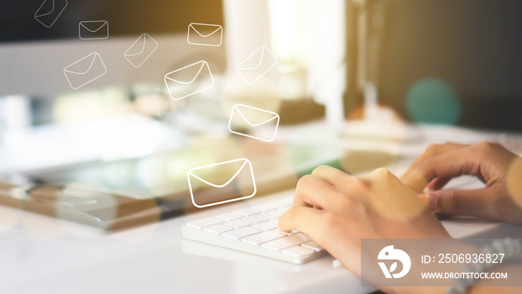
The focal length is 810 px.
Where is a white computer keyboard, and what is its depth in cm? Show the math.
Location: (255, 233)
Edges: (185, 223), (326, 252)
Span in the image = √((326 - 185)² + (252 - 223)²) = 144 px
Real span ≈ 11.5 cm
Depth = focal length × real span / span in the image = 810 × 11.5 / 144 = 64.7 cm
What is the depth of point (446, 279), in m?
0.587
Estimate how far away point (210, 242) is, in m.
0.653
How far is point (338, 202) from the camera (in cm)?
62.9
